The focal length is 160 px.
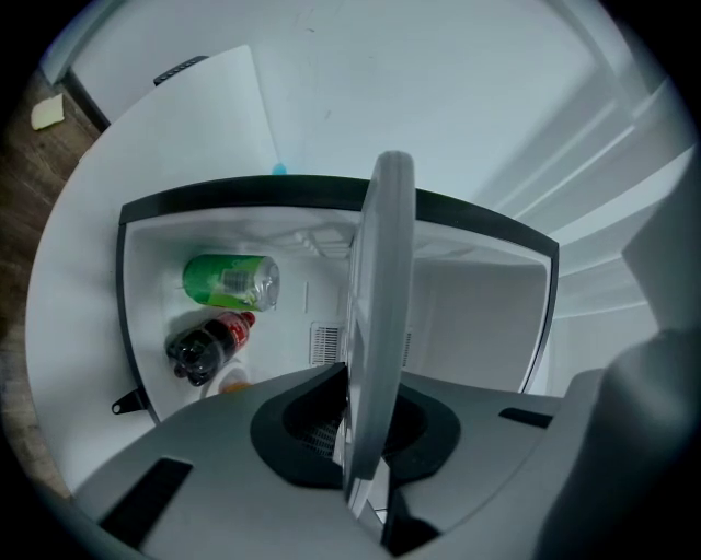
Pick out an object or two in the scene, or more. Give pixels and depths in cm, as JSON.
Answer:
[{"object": "shelf", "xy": [378, 317], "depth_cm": 5.2}, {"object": "dark cola bottle", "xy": [205, 346], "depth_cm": 13.6}, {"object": "green can", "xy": [230, 281], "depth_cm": 14.7}]

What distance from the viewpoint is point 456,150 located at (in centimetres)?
38.7

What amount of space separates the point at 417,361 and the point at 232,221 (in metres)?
0.379

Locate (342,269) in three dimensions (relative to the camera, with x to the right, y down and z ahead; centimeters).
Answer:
(-1.4, -2.3, 29.9)

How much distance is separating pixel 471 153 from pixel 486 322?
1.819ft

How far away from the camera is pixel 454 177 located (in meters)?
0.494

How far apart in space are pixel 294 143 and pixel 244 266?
1.612 ft

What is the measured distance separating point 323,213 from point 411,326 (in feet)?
0.967

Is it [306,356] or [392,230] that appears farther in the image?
[306,356]

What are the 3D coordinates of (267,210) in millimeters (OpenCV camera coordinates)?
(-46, -40, 83)

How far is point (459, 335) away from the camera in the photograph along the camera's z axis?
0.228 meters

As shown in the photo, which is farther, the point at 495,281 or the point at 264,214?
the point at 495,281

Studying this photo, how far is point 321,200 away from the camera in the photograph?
0.083 m

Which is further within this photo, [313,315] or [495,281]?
[313,315]

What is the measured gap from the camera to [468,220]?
0.302ft

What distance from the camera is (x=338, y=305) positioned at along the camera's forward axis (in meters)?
0.307

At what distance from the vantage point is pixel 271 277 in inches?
6.58

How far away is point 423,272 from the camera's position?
307mm
